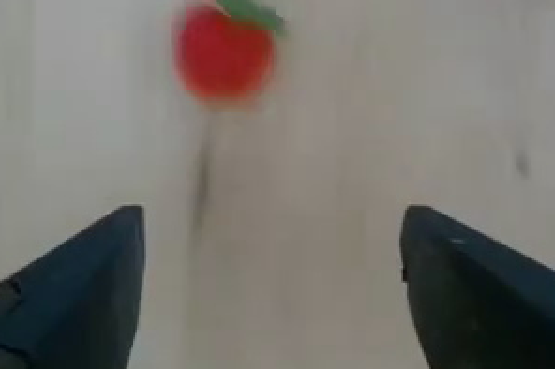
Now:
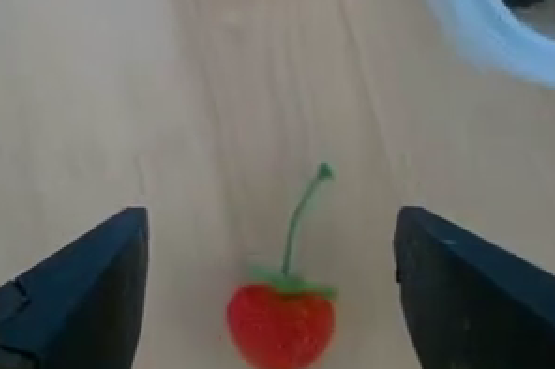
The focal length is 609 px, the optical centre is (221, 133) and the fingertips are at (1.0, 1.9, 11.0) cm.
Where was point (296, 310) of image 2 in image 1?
[243, 40]
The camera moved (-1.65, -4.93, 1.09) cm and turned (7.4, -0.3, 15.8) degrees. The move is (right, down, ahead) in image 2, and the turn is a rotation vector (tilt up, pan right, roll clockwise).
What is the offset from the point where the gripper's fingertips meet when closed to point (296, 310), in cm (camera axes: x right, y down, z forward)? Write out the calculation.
Match in image 1: (243, 40)
Lens distortion: small
With the camera's turn undone = (243, 40) rotated by (-7.4, 0.3, -15.8) degrees = (231, 116)
Disparity in y = 116 - 310 = -194 px
Pixels from centre = 116 - 133 = -17 px
Depth = (focal length · move down - pixels from centre · move ahead) / disparity = (609 · (-4.93) - (-17) · 1.09) / (-194) = (-3002.37 - (-18.53)) / (-194) = -2983.84 / (-194) = 15.4 cm
Right of the camera = (x - centre x) · depth / focal length = (296 - 221) · 15.4 / 609 = 1.9 cm
Down from the camera = (y - centre y) · depth / focal length = (310 - 133) · 15.4 / 609 = 4.5 cm
From the fingertips = (right, down, depth) - fingertips = (1.9, 4.5, 15.4) - (1.0, 1.9, 11.0) = (0.9, 2.6, 4.4) cm
Between the fingers? no
